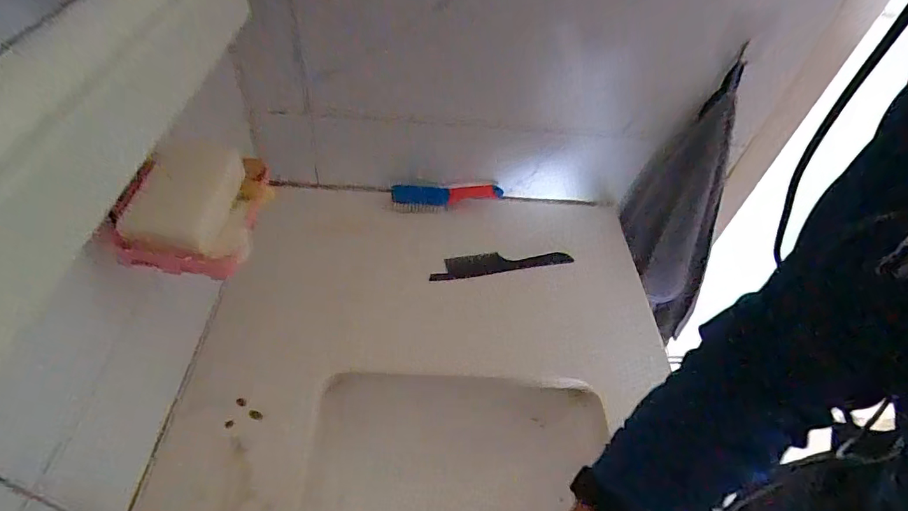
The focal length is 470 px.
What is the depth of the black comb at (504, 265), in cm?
62.0
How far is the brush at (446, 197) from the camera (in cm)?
66.5
